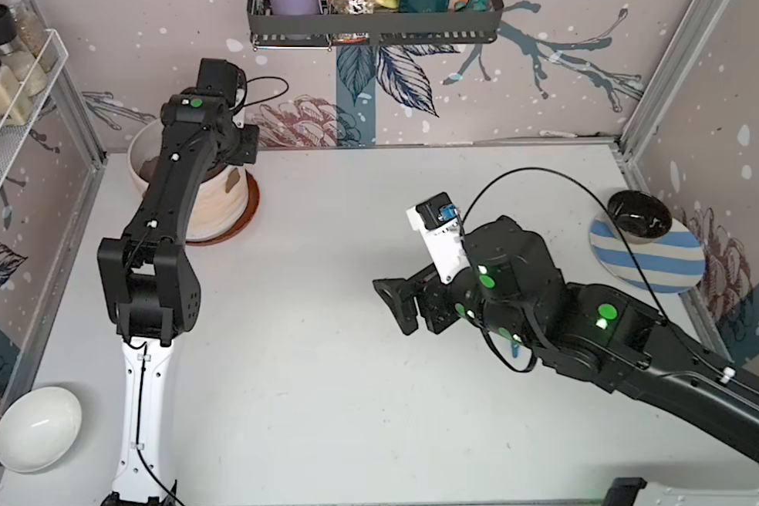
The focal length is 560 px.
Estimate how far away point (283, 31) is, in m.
0.908
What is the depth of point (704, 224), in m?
1.037
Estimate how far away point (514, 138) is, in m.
1.285
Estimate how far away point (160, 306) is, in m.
0.632
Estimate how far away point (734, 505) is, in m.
0.540
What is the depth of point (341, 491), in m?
0.801
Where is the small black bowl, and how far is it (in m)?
(641, 214), 1.069 m
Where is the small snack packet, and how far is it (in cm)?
(359, 3), 86.0 cm
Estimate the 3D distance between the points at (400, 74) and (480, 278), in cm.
73.8
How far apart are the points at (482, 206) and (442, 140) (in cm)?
69.2
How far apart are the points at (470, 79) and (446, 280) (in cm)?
68.8
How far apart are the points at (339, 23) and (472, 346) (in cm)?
56.9
